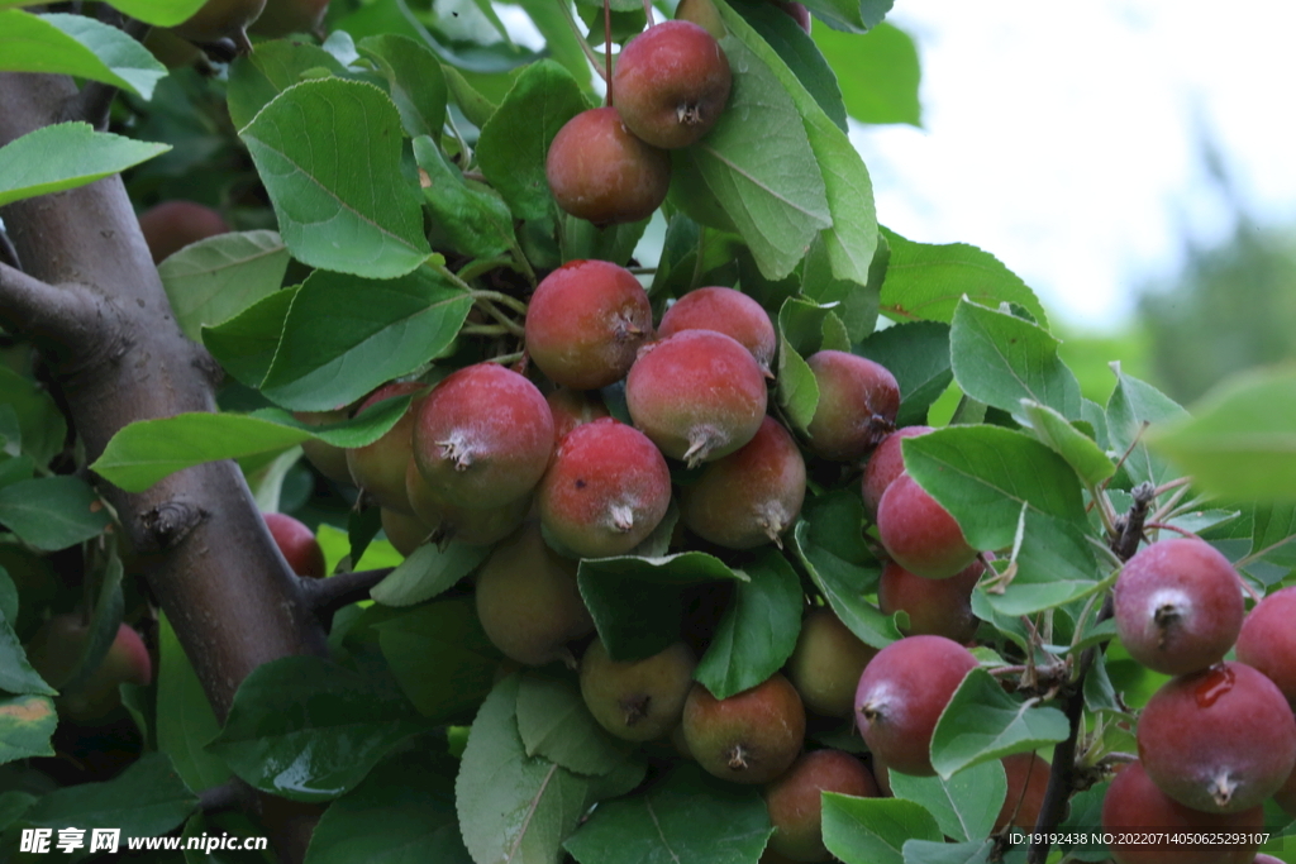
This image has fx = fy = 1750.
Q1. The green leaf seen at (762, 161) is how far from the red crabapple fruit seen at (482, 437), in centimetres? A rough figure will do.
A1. 12 centimeters

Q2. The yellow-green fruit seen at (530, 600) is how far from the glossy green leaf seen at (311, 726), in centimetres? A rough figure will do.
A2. 10 centimeters

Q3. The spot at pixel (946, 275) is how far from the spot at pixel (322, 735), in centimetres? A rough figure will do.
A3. 25 centimeters

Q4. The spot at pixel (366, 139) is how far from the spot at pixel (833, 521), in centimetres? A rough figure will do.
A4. 18 centimeters

